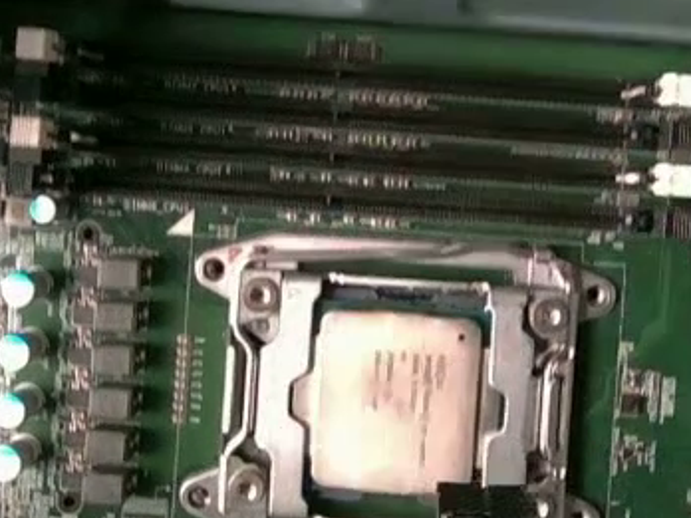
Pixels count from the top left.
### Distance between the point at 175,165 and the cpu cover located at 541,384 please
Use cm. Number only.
10.4

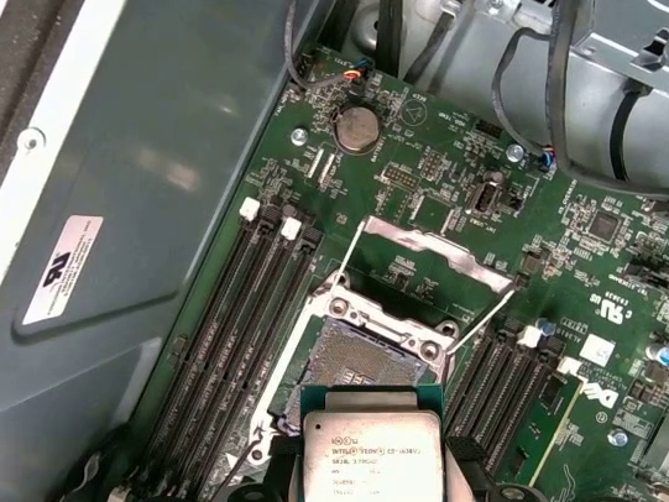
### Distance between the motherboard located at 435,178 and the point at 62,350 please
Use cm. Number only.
16.6

